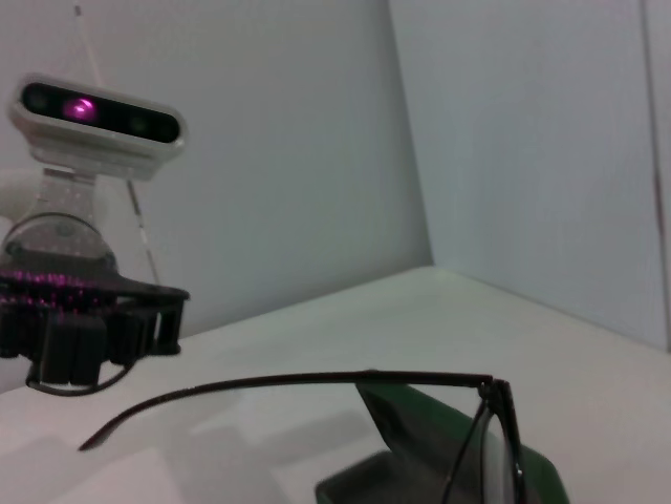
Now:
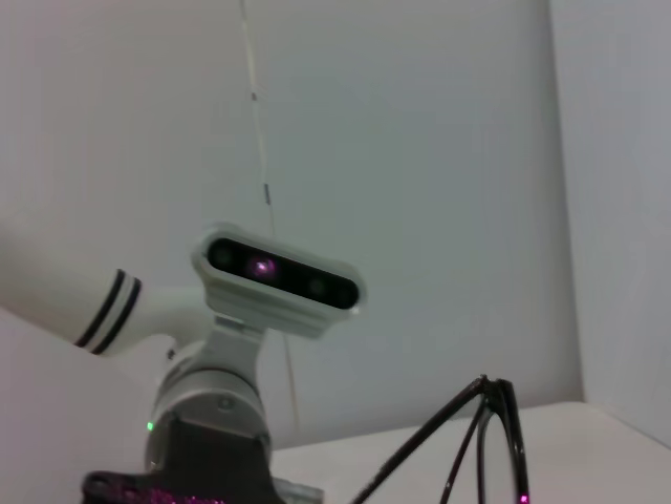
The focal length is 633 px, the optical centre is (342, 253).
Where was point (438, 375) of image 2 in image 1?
[302, 259]
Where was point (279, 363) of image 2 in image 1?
[141, 266]
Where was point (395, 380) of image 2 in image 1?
[261, 269]
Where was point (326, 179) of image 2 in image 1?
[164, 71]
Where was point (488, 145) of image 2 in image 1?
[324, 28]
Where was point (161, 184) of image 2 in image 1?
out of view
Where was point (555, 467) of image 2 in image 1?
[408, 319]
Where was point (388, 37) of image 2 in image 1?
out of view
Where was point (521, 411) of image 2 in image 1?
[379, 281]
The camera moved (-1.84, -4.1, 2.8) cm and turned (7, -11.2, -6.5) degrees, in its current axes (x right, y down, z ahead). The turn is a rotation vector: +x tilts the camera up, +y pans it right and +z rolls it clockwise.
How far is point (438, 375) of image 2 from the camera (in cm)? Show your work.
Same point in image 1: (302, 259)
Lens distortion: small
Corrected for the turn = (302, 259) rotated by (-7, 11.2, 6.5) degrees = (421, 340)
Disparity in y = 340 − 375 = -35 px
Pixels from centre = 340 − 253 = 87 px
Depth = (focal length × move down − pixels from centre × move ahead) ÷ disparity = (633 × (-4.1) − 87 × 2.8) ÷ (-35) = (-2595.3 − 243.6) ÷ (-35) = -2838.9 ÷ (-35) = 81.1 cm
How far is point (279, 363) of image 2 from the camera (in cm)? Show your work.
Same point in image 1: (141, 266)
Lens distortion: small
Corrected for the turn = (141, 266) rotated by (-7, 11.2, 6.5) degrees = (265, 327)
Disparity in y = 327 − 363 = -36 px
Pixels from centre = 327 − 253 = 74 px
Depth = (focal length × move down − pixels from centre × move ahead) ÷ disparity = (633 × (-4.1) − 74 × 2.8) ÷ (-36) = (-2595.3 − 207.2) ÷ (-36) = -2802.5 ÷ (-36) = 77.8 cm
